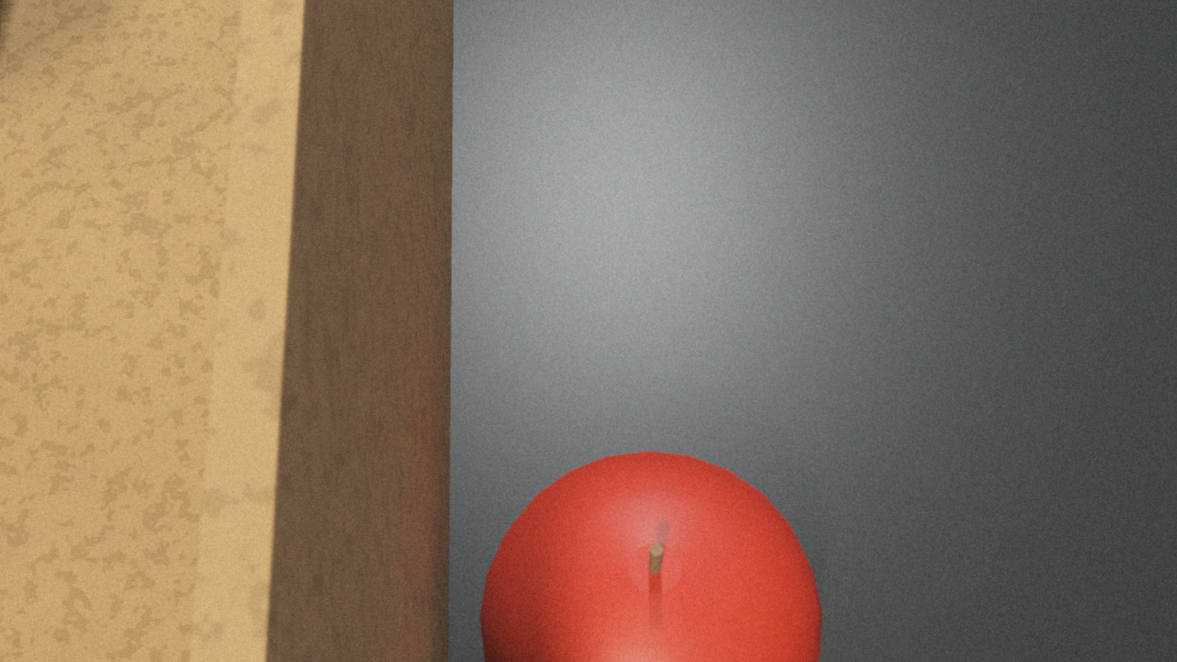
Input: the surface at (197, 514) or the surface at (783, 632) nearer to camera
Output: the surface at (783, 632)
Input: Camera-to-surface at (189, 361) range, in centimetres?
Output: about 42.4 centimeters
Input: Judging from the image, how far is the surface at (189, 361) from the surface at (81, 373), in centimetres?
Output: about 2.7 centimeters
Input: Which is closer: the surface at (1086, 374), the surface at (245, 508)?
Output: the surface at (245, 508)
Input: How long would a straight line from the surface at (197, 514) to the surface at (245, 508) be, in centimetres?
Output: about 24.1 centimeters
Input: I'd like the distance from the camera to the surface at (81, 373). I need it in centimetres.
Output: about 42.3 centimeters
